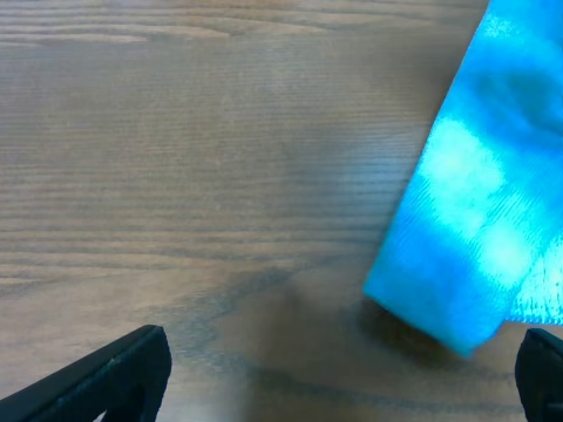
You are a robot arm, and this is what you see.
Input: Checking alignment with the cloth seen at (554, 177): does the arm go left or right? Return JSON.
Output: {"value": "right"}
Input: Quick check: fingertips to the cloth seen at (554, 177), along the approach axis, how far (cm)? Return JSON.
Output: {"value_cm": 13.8}
